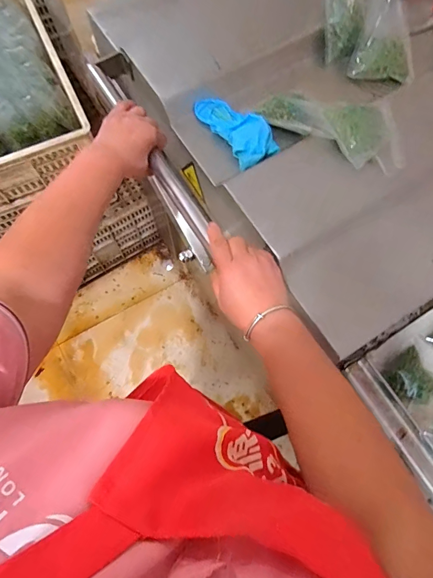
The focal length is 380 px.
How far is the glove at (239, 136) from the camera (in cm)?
53.1
